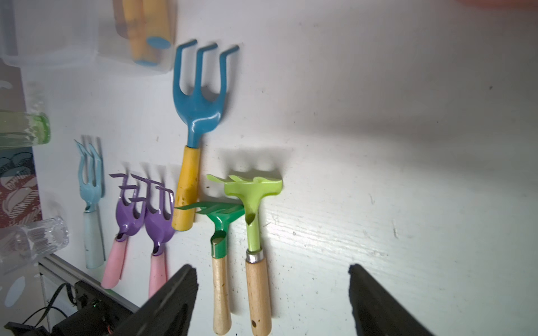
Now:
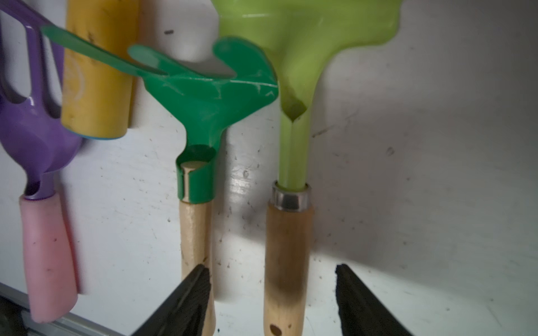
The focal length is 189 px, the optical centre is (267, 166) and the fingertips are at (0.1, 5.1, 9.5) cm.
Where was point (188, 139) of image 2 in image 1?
[215, 228]
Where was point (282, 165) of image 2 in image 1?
[248, 241]
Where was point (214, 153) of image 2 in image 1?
[225, 234]
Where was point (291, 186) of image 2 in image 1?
[253, 250]
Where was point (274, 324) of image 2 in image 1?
[253, 320]
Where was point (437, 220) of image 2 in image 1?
[323, 266]
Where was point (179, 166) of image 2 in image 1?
[211, 241]
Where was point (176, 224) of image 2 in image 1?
[211, 267]
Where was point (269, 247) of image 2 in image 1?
[248, 279]
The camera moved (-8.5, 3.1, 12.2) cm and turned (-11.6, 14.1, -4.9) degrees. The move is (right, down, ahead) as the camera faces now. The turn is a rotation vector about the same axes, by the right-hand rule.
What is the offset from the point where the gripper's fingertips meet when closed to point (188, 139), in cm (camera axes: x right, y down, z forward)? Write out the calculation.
In image 1: (215, 228)
Lens distortion: small, but non-square pixels can throw off triangulation
Estimated depth ~ 9.9 cm
Right of the camera = (x - centre x) * depth / focal length = (188 - 267) * 9.9 / 189 = -4.1 cm
Down from the camera = (y - centre y) * depth / focal length = (139 - 166) * 9.9 / 189 = -1.4 cm
Offset = (right, down, depth) - fingertips = (-4.1, -1.4, 9.9) - (0.1, 5.1, 9.5) = (-4.2, -6.5, 0.4) cm
Between the fingers? no
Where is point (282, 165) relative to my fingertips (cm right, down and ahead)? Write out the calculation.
In image 1: (248, 241)
Lens distortion: small
Corrected for the turn = (248, 241) rotated by (11.6, -14.1, 4.9) degrees = (196, 199)
Shift in x = 196 - 282 = -86 px
Pixels from centre = 196 - 267 = -71 px
Depth = (focal length * move right - pixels from centre * move ahead) / shift = (189 * (-8.5) - (-71) * 12.2) / (-86) = (-1606.5 - (-866.2)) / (-86) = -740.3 / (-86) = 8.6 cm
Right of the camera = (x - centre x) * depth / focal length = (282 - 267) * 8.6 / 189 = 0.7 cm
Down from the camera = (y - centre y) * depth / focal length = (165 - 166) * 8.6 / 189 = 0.0 cm
Offset = (right, down, depth) - fingertips = (0.7, 0.0, 8.6) - (0.1, 5.1, 9.5) = (0.6, -5.1, -0.9) cm
Between the fingers? no
